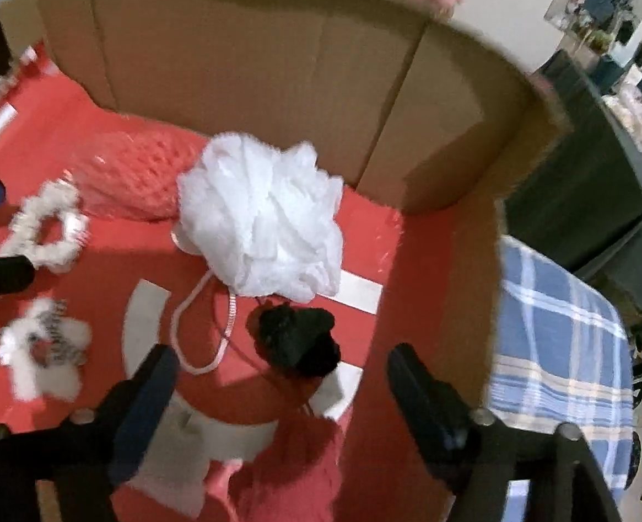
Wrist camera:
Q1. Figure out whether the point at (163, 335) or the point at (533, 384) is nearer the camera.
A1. the point at (163, 335)

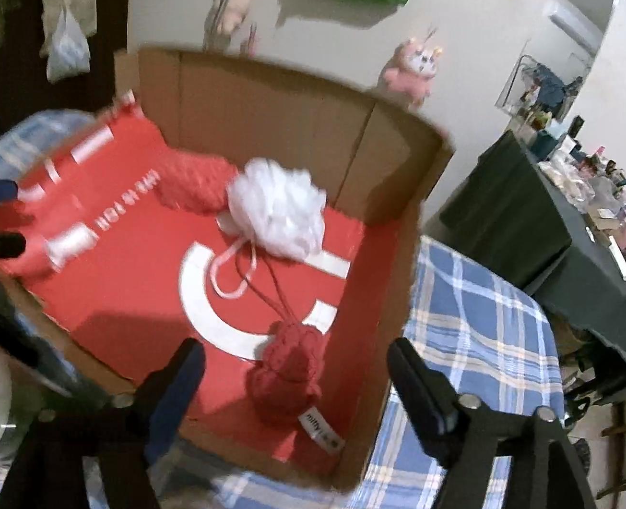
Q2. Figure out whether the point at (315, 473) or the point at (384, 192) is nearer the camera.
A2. the point at (315, 473)

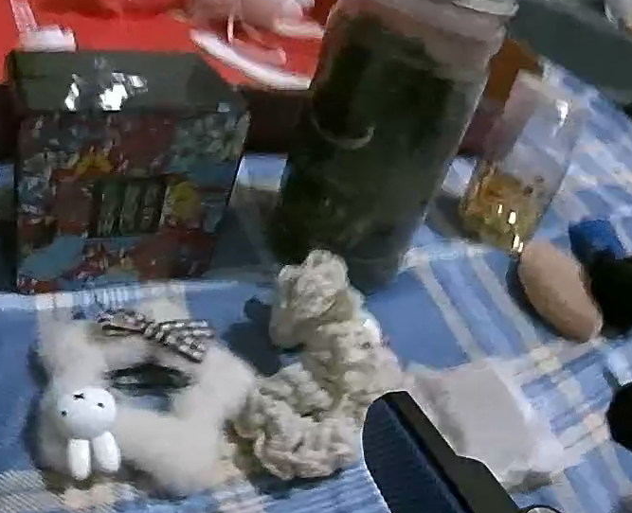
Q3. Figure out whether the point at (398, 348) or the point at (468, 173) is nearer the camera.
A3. the point at (398, 348)

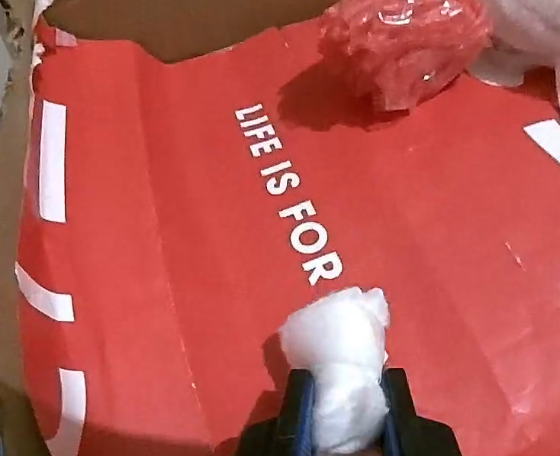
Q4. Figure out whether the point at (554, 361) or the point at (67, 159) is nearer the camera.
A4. the point at (554, 361)

